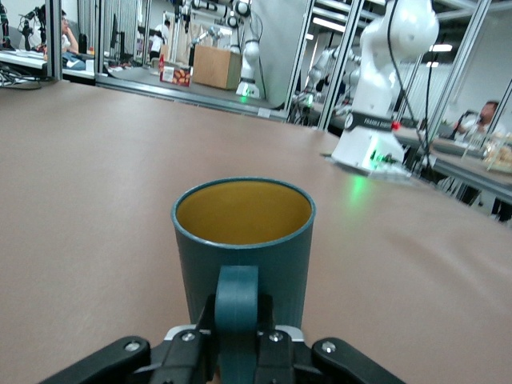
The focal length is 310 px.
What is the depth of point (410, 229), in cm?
52.2
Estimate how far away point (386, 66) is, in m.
0.775
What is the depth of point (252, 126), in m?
1.195
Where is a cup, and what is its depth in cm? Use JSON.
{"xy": [244, 228], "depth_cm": 20.0}
